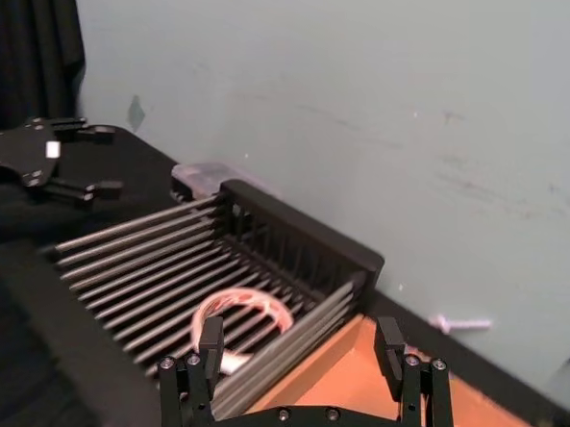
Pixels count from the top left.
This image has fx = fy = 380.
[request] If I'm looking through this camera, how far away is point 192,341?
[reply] 13.2 inches
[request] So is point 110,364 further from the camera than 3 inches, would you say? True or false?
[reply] True
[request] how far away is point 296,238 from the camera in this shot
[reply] 15.8 inches
